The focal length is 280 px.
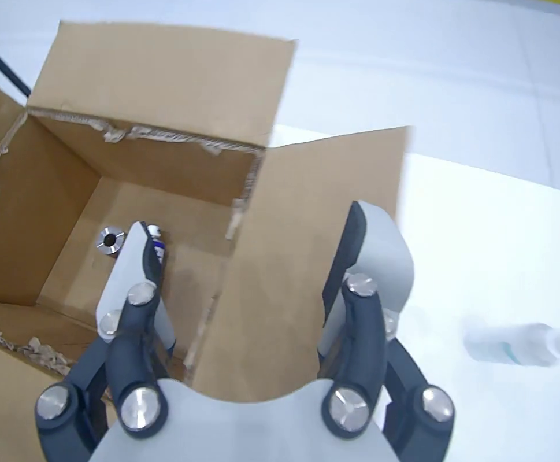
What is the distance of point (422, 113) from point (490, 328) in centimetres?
114.8

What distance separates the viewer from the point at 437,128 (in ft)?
3.942

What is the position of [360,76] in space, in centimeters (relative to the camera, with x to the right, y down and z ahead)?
(39.2, -74.1, 130.6)

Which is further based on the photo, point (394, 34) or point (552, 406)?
point (394, 34)

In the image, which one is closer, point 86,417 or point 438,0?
point 86,417

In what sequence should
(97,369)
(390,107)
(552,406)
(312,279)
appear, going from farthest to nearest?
(390,107), (552,406), (312,279), (97,369)

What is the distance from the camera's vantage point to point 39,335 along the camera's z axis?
258 millimetres

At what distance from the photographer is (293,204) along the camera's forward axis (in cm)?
21.7

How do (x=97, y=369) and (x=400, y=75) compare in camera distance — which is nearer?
(x=97, y=369)

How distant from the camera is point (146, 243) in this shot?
0.106 metres

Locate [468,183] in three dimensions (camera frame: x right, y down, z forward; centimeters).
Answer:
(27.3, -6.7, 41.0)

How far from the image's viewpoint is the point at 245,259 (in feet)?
0.721

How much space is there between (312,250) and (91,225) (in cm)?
36.7

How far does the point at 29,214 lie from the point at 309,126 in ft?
3.560

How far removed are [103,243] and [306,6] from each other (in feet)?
5.846

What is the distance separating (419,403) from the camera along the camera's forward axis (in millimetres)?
77

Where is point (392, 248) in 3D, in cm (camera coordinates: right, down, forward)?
(3.4, 0.6, 8.8)

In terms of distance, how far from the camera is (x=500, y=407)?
0.329m

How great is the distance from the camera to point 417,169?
41.9cm

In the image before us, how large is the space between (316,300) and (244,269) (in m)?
0.063

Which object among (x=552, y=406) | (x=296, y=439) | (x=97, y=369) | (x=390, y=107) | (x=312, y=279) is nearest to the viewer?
(x=296, y=439)

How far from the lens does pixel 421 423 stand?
0.073m
